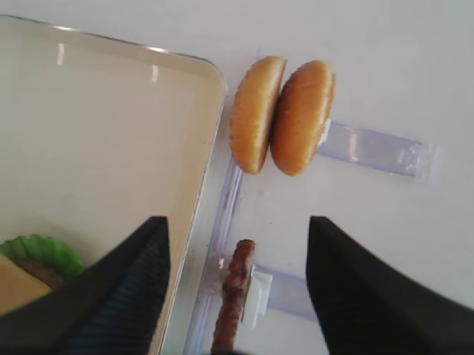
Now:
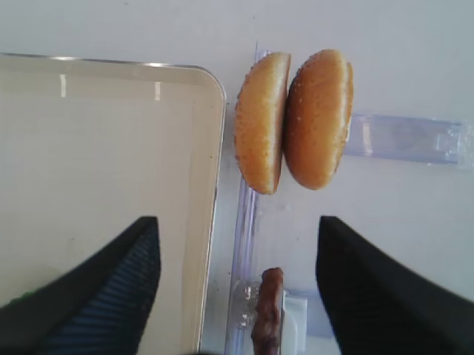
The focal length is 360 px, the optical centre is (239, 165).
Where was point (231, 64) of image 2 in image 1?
[235, 63]
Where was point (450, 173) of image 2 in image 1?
[407, 182]
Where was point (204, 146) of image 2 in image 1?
[201, 130]
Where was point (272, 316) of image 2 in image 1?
[241, 272]
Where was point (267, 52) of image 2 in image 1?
[267, 55]
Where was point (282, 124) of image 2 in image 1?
[272, 116]
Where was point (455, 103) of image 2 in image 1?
[419, 124]
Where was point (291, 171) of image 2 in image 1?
[274, 157]
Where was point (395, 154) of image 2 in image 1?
[364, 160]
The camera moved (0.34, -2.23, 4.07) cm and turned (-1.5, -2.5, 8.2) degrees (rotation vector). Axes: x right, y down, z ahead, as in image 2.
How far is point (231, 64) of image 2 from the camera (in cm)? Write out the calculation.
Same point in image 1: (235, 63)
Lens distortion: small
With the camera's turn undone = (235, 63) rotated by (1.5, 2.5, -8.2) degrees = (235, 53)
Shift in y = 53 - 64 = -11 px
Pixels from centre = 53 - 165 = -112 px
Depth = (focal length · move down - pixels from centre · move ahead) / shift = (360 · (-2.23) - (-112) · 4.07) / (-11) = (-802.8 - (-455.84)) / (-11) = -346.96 / (-11) = 31.5 cm
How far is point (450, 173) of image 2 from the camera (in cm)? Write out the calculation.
Same point in image 1: (407, 182)
Lens distortion: small
With the camera's turn undone = (407, 182) rotated by (1.5, 2.5, -8.2) degrees = (427, 147)
Shift in y = 147 - 173 = -26 px
Pixels from centre = 147 - 165 = -18 px
Depth = (focal length · move down - pixels from centre · move ahead) / shift = (360 · (-2.23) - (-18) · 4.07) / (-26) = (-802.8 - (-73.26)) / (-26) = -729.54 / (-26) = 28.1 cm
